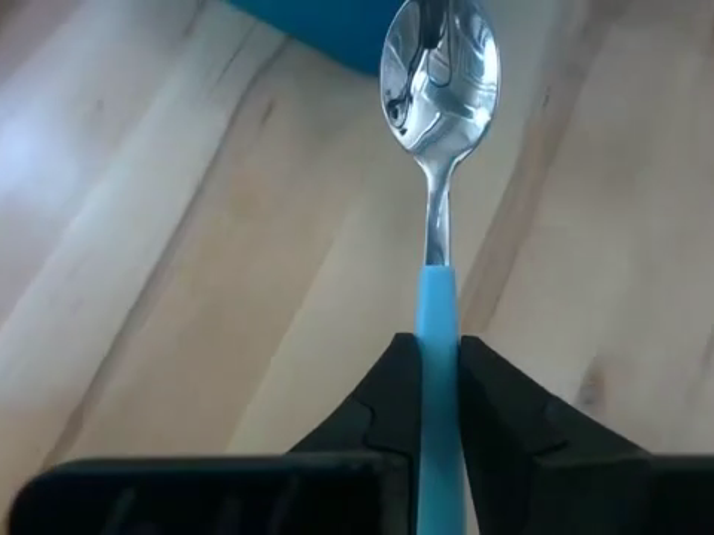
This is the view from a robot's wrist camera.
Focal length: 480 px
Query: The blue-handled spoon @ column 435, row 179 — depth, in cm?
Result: 11.2 cm.
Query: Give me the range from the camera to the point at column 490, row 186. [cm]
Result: 15.8 cm.
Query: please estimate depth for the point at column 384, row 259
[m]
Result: 0.156 m.
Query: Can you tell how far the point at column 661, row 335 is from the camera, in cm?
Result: 13.9 cm.
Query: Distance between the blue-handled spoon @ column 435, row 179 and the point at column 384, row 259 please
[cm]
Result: 4.9 cm.
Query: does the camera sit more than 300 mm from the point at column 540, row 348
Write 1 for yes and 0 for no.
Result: 0
